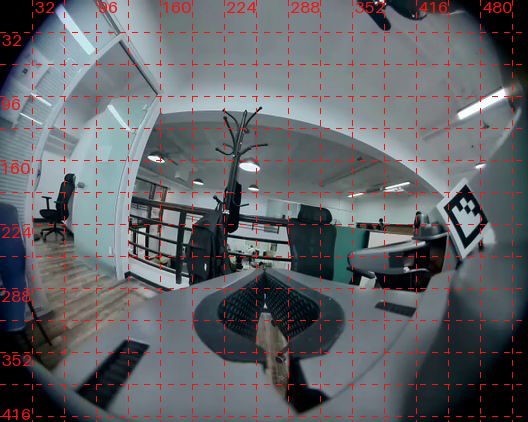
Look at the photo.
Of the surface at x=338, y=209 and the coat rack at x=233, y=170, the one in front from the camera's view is the coat rack at x=233, y=170.
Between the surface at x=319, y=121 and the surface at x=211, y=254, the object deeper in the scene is the surface at x=319, y=121.
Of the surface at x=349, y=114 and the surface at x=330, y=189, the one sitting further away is the surface at x=330, y=189.
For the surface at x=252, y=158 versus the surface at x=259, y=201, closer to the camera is the surface at x=252, y=158.
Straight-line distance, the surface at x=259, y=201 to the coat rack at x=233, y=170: 17 ft.
